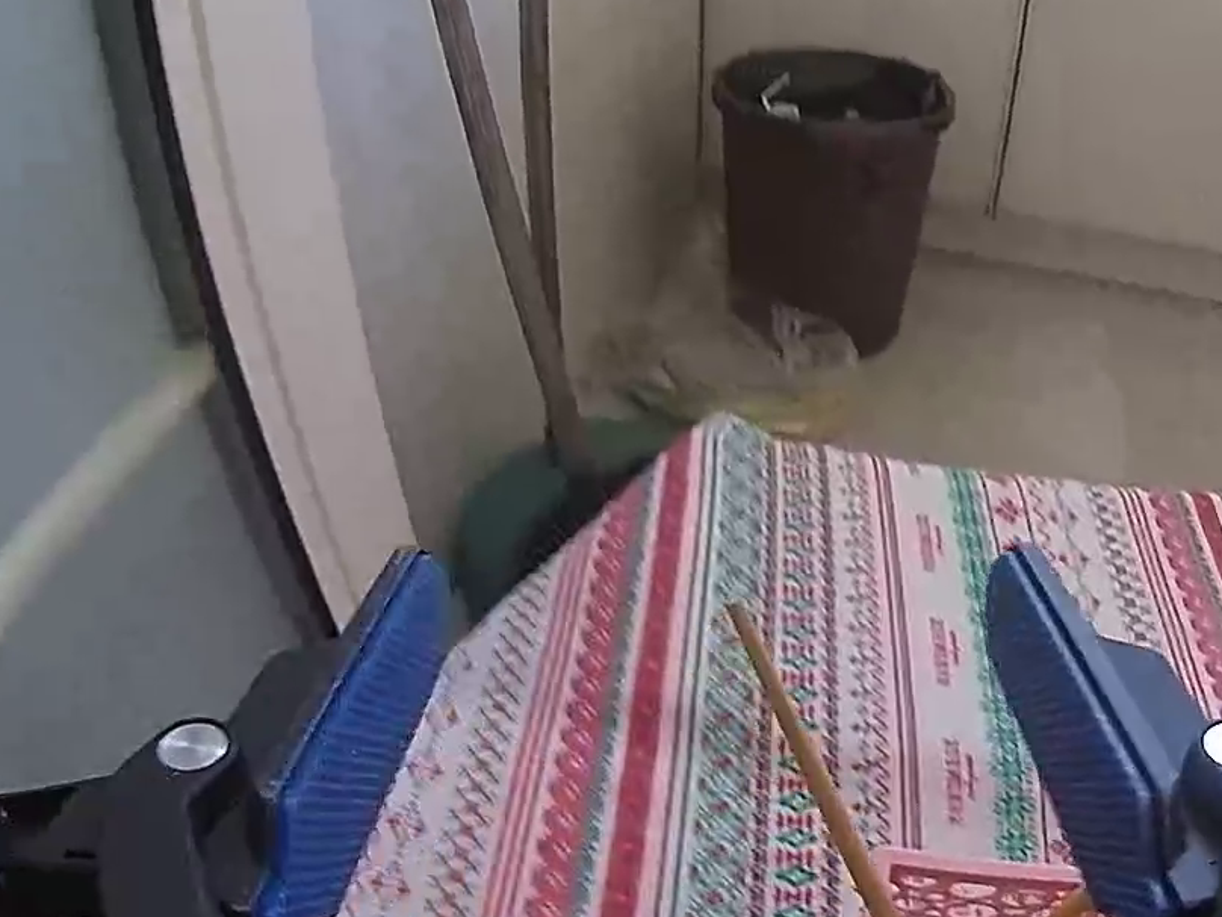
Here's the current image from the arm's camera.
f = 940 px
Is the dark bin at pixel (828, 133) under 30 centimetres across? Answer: Yes.
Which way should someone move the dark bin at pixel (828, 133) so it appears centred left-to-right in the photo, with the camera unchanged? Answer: Left.
